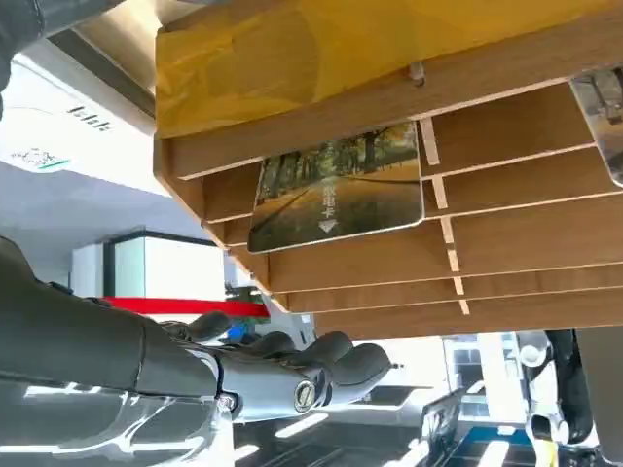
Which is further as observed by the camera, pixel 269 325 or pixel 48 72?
pixel 269 325

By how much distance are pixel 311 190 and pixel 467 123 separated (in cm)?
6.2

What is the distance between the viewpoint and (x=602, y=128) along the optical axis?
106 millimetres

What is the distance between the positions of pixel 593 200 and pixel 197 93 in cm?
17.4

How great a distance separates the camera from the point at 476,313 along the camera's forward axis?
248mm

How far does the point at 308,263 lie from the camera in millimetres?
236

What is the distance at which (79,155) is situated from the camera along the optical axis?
0.717 ft

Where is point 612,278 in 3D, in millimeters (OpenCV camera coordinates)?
(142, 21, 208)

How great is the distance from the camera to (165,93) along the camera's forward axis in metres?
0.167

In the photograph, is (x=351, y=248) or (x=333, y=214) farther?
(x=351, y=248)

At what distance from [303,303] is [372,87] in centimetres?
15.4

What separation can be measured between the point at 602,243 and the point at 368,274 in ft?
0.332

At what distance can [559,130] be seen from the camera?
13.7 cm

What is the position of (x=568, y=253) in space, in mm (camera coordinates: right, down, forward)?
(111, 9, 189)

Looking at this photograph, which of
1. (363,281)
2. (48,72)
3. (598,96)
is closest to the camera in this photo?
(598,96)

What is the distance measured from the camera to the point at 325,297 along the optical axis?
25.5cm

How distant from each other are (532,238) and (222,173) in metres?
0.142

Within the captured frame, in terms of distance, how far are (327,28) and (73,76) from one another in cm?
10.4

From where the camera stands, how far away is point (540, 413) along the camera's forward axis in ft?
5.576

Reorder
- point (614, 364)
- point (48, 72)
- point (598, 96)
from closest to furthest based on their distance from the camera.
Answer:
point (598, 96), point (48, 72), point (614, 364)

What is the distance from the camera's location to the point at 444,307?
25.2 cm

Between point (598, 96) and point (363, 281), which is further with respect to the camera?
point (363, 281)

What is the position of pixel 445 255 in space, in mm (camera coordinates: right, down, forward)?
(65, 11, 210)
